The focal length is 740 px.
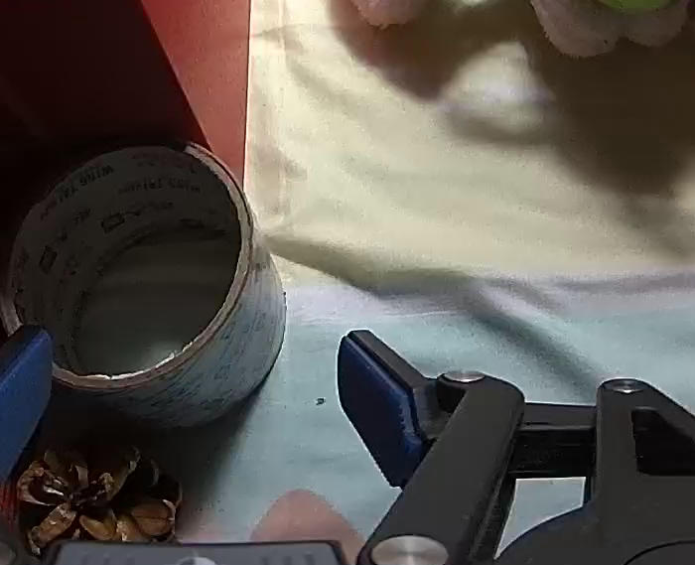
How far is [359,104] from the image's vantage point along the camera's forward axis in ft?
0.892

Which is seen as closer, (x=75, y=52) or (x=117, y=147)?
(x=75, y=52)

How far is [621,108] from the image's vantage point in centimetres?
25.9

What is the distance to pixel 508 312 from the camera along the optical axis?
235mm

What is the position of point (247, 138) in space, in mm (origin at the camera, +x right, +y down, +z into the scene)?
(-37, -54, 272)

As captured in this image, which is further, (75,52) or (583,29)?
(583,29)

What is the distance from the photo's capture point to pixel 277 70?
283 mm

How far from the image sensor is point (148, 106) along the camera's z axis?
0.200m

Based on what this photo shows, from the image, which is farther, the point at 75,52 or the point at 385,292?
the point at 385,292

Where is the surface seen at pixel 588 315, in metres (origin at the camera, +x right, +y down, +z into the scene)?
(0.078, 0.012, 0.232)

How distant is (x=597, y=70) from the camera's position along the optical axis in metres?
0.266

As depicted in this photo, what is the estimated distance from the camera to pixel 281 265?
25.1 centimetres

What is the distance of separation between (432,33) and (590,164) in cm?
8.3

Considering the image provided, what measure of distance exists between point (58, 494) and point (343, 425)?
0.088 m

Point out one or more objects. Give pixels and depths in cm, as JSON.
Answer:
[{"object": "pine cone", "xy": [100, 494], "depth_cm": 20.5}, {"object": "bed sheet", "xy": [547, 231], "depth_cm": 24.5}]

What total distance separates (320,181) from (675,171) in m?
0.130

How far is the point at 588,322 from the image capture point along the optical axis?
0.231 m

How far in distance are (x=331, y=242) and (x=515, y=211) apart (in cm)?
6.4
